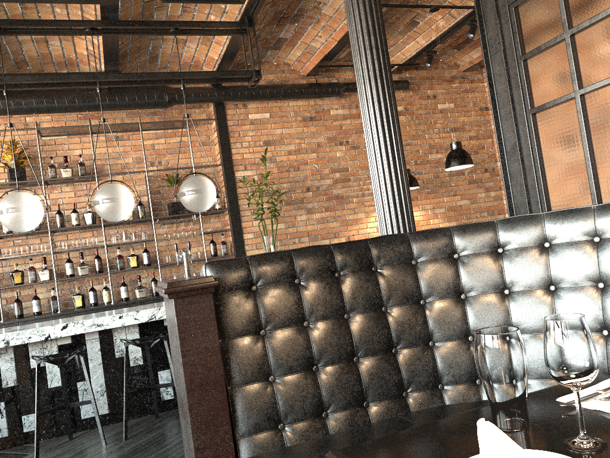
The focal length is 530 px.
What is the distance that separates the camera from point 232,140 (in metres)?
6.66

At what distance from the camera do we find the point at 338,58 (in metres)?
7.00

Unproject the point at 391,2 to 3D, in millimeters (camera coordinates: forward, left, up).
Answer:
(5514, -905, 2360)

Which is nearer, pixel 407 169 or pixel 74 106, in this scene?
pixel 74 106

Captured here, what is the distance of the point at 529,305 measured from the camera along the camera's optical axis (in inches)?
83.2

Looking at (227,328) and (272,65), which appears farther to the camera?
(272,65)

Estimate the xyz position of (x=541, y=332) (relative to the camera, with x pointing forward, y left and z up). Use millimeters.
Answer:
(2082, -933, -407)

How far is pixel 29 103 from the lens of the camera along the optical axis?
567 centimetres

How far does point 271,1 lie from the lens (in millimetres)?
5051

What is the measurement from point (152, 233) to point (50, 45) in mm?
2393

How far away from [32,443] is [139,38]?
157 inches

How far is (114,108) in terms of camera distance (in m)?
6.04

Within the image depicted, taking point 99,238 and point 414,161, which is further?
point 414,161

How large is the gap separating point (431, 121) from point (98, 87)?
188 inches

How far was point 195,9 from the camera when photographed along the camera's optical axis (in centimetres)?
520

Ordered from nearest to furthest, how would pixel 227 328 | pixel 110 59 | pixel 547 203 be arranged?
pixel 227 328 → pixel 547 203 → pixel 110 59

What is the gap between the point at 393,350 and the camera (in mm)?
2170

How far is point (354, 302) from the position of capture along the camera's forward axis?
2.16m

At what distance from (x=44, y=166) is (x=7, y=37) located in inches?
64.5

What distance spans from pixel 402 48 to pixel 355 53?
428cm

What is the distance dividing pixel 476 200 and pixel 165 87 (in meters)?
4.65

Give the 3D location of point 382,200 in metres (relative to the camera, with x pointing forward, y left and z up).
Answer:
(2.84, -0.42, 0.15)

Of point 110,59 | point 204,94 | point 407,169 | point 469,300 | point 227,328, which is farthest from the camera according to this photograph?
point 407,169
